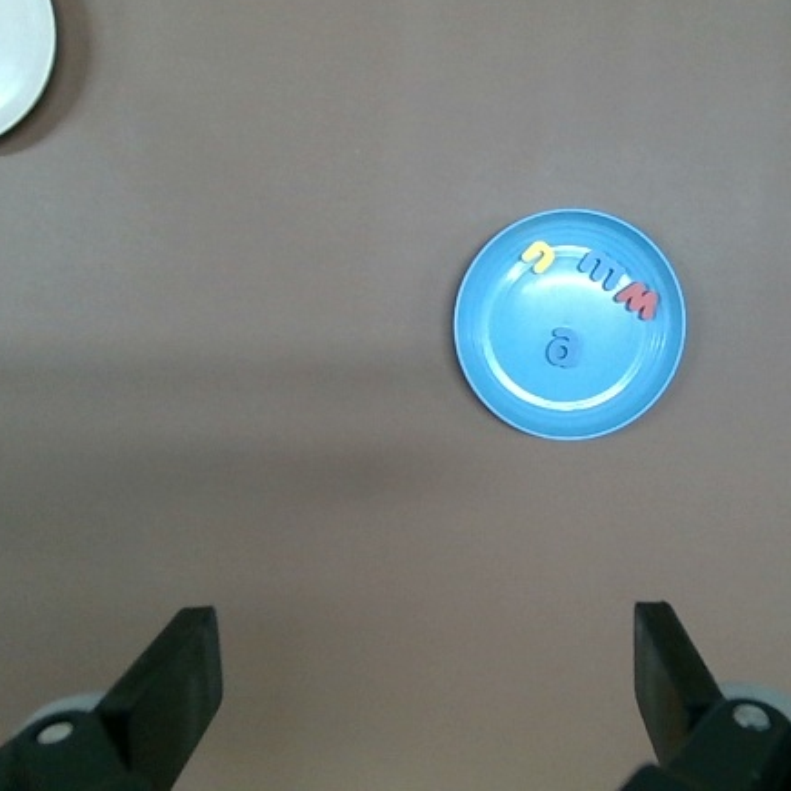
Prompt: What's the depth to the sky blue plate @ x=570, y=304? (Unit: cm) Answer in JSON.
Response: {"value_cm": 61.9}

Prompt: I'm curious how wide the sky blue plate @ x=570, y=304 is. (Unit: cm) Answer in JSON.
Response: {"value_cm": 19.7}

